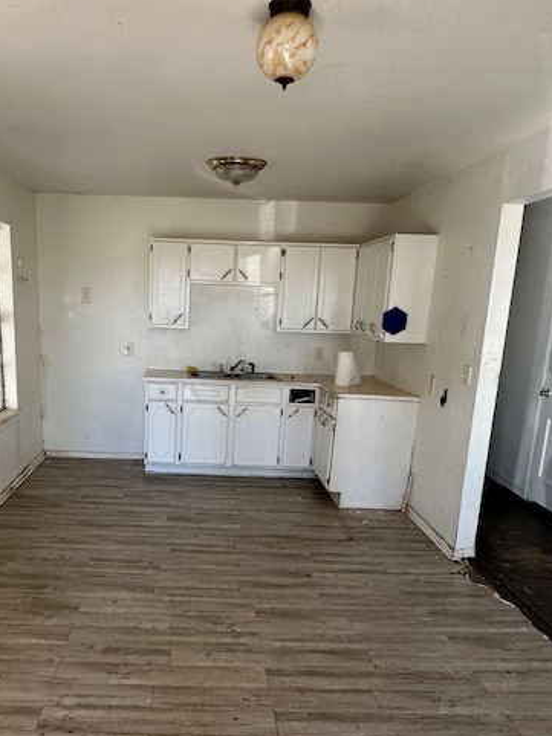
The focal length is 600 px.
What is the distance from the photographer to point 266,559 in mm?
3811

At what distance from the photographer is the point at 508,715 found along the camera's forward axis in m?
2.44

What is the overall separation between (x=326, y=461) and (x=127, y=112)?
9.93 feet

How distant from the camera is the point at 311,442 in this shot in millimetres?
5671

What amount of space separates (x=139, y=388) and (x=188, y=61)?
3.81 m

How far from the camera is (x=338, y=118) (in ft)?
11.1

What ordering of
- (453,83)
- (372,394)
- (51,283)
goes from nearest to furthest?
(453,83)
(372,394)
(51,283)

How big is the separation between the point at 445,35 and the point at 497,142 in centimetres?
160

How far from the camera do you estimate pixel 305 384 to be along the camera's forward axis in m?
5.63

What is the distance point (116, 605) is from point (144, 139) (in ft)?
9.02

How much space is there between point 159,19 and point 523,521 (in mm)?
4275

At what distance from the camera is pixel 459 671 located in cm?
273

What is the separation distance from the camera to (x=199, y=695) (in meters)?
2.34

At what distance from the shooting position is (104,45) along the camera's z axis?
243 cm

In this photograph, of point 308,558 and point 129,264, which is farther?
point 129,264

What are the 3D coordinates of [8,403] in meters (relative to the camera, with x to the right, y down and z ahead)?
(-2.34, 0.31, 5.03)

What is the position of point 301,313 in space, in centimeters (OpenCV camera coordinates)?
(21, -46, 592)

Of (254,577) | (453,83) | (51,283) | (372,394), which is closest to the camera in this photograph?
(453,83)

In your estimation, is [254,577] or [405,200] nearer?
[254,577]

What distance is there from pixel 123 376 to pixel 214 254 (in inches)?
57.9

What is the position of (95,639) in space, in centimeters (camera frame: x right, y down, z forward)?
(-87, 131, 267)

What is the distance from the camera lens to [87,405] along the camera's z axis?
5915 mm

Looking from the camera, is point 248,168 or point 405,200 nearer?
point 248,168
